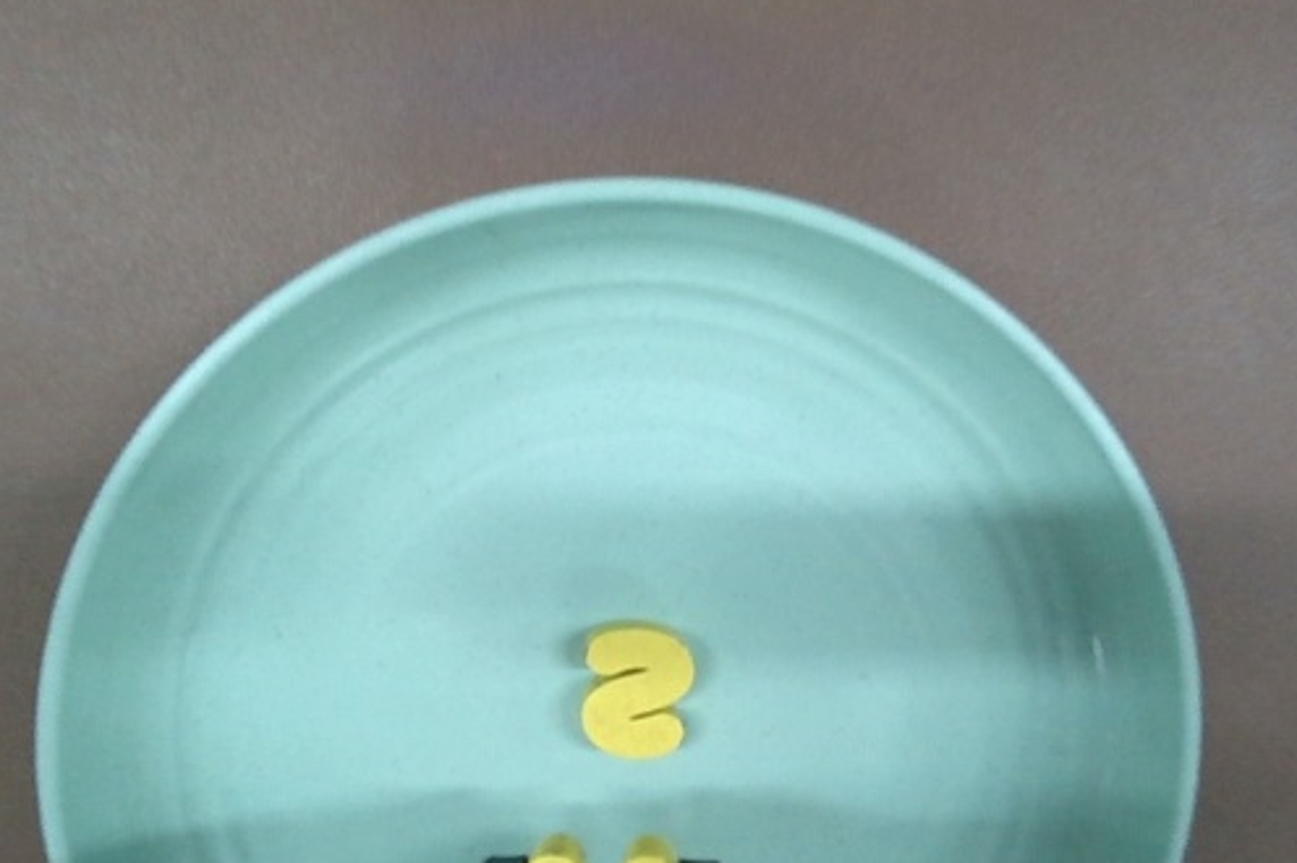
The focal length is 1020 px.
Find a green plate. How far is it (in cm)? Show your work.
Position in the image: (547, 414)
Edge pixels: (62, 587), (1193, 641)
Span in pixels = √((1193 − 62)² + (641 − 587)²) = 1132 px
Real span ≈ 18.7 cm
Depth = focal length × real span / span in pixels = 1020 × 18.7 / 1132 = 16.8 cm
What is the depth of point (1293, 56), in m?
0.186
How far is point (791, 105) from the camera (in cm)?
18.1
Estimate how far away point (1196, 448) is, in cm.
19.8
